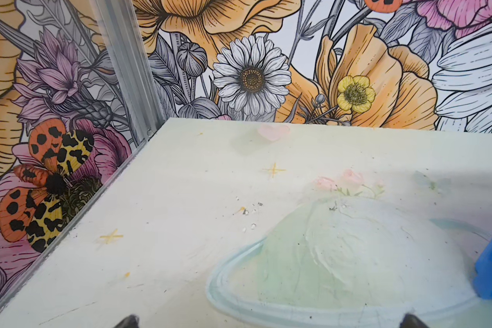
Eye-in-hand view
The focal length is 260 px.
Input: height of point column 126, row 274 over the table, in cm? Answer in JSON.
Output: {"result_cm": 0.0}
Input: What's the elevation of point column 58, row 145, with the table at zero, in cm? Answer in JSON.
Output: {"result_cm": 4.1}
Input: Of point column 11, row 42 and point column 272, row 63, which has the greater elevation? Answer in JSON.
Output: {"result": "point column 11, row 42"}
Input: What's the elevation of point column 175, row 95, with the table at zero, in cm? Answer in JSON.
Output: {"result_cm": 2.8}
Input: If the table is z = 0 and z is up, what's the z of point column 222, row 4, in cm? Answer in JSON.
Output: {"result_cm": 15.7}
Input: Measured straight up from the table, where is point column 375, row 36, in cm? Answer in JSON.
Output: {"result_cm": 12.0}
